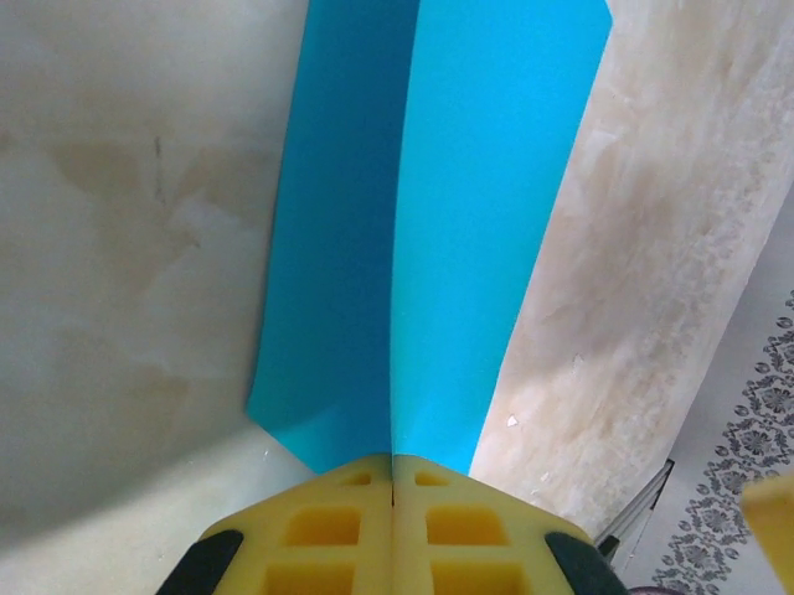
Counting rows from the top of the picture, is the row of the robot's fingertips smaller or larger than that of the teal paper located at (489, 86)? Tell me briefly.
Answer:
The row number is larger for the robot's fingertips.
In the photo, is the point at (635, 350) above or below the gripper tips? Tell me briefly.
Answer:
In the photo, the point at (635, 350) is above the gripper tips.
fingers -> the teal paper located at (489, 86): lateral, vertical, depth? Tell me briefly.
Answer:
1.9 cm right, 6.8 cm up and 4.0 cm forward, relative to the hand.
